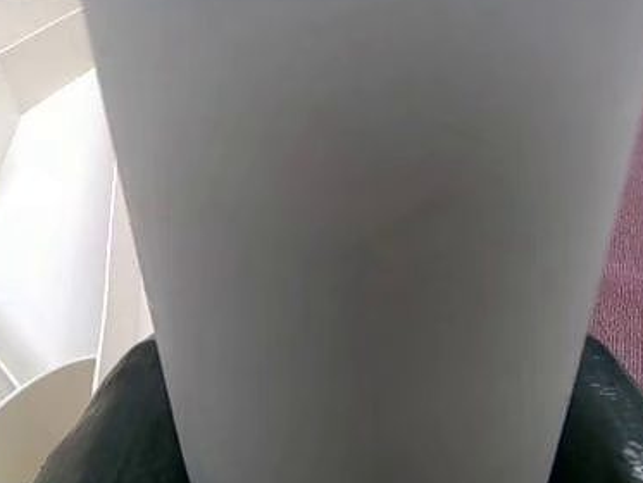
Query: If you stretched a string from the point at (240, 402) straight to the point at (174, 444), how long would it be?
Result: 1.2 cm
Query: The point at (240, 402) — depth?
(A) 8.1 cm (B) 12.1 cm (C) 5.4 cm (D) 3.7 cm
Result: (C)
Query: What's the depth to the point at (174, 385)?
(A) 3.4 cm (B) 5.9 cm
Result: (B)
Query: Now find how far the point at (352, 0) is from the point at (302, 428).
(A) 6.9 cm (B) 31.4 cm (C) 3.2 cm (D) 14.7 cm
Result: (C)
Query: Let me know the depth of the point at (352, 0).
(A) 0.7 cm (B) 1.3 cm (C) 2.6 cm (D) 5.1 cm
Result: (D)
